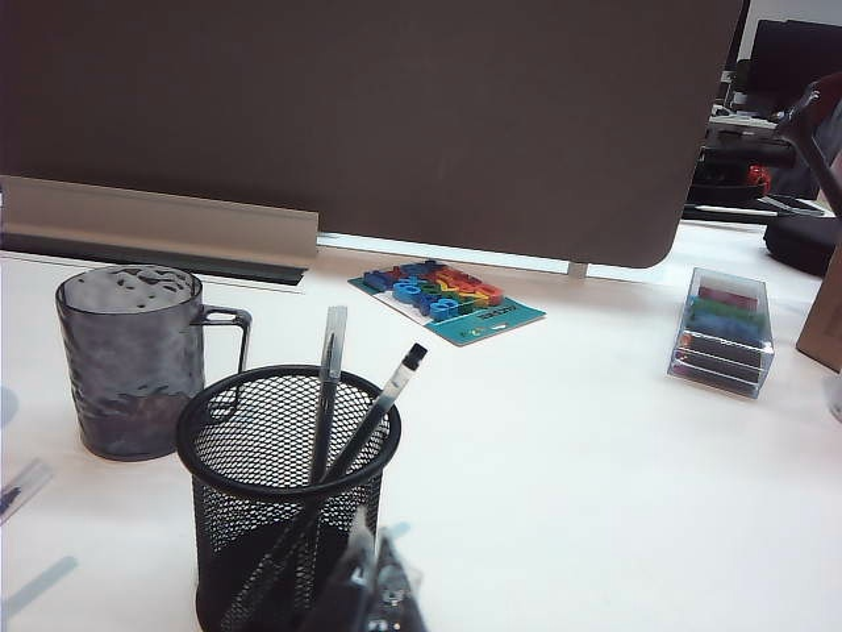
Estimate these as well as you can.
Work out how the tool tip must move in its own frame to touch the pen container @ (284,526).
left: 4.7 centimeters, down: 10.4 centimeters and forward: 8.7 centimeters
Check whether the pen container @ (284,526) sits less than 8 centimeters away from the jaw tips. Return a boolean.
false
